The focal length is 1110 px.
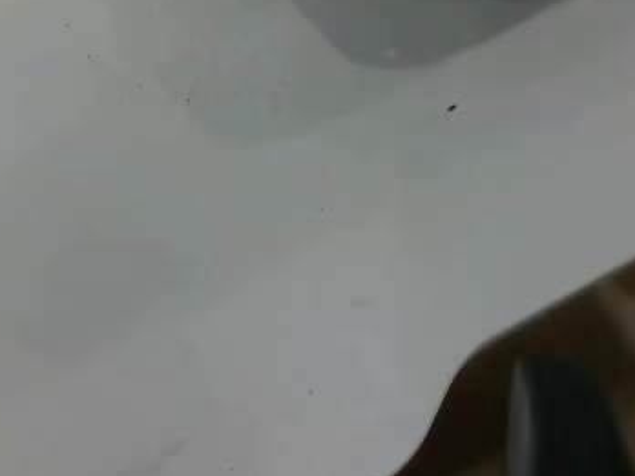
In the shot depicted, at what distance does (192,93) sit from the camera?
0.451m

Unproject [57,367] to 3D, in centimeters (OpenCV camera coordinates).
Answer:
(-9.6, 4.8, 41.6)

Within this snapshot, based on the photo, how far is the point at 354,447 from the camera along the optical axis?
410 mm

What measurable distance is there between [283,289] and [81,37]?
13.7cm

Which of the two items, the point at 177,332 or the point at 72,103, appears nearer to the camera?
the point at 177,332

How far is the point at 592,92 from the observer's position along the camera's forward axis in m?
0.456

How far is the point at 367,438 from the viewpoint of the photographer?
41.1 centimetres

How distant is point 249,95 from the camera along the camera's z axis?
452 mm

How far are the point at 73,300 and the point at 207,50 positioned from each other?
11.6 centimetres

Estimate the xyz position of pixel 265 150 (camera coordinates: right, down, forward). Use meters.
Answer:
(-0.021, -0.035, 0.445)

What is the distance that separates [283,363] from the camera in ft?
1.373

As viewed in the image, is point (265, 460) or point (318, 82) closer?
point (265, 460)

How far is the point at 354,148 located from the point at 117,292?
0.358ft

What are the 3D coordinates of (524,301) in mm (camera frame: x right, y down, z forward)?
(79, 24, 428)

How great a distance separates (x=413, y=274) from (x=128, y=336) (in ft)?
0.362

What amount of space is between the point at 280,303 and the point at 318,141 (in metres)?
0.069

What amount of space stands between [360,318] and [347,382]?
0.025 meters

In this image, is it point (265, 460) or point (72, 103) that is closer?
point (265, 460)

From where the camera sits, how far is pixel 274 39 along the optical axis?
460mm

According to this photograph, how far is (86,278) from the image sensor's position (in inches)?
16.80

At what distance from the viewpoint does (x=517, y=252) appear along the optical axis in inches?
17.09
